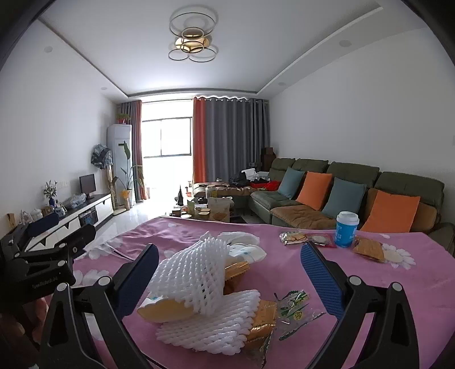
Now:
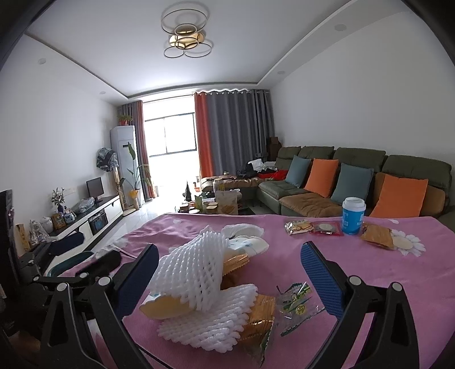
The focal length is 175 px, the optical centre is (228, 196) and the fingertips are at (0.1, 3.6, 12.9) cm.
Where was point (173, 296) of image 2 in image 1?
[176, 300]
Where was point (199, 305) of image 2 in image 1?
[203, 310]
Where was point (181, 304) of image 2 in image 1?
[185, 308]
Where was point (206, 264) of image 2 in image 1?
[208, 269]
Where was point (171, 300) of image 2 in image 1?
[173, 304]
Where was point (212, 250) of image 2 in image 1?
[214, 255]
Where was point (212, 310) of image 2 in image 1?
[216, 314]
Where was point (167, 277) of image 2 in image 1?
[169, 280]
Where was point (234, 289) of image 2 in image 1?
[237, 294]
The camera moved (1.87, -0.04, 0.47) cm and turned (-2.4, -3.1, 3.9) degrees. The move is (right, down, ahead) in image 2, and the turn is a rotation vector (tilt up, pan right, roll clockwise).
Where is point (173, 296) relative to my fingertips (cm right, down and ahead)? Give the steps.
Match in image 1: (176, 300)
Lens distortion: too large to triangulate
Estimated depth ≈ 14.8 cm
Right of the camera ≈ -5.5 cm
Down from the camera ≈ 10.0 cm
From the fingertips = (right, down, depth) - fingertips = (-5.5, 10.0, 14.8) - (0.1, 3.6, 12.9) = (-5.6, 6.4, 1.9) cm
Between the fingers? no
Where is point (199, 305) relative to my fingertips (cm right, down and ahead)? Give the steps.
Match in image 1: (203, 310)
Lens distortion: too large to triangulate
Estimated depth ≈ 14.2 cm
Right of the camera ≈ -2.8 cm
Down from the camera ≈ 10.5 cm
From the fingertips = (right, down, depth) - fingertips = (-2.8, 10.5, 14.2) - (0.1, 3.6, 12.9) = (-2.9, 6.9, 1.3) cm
Between the fingers? no
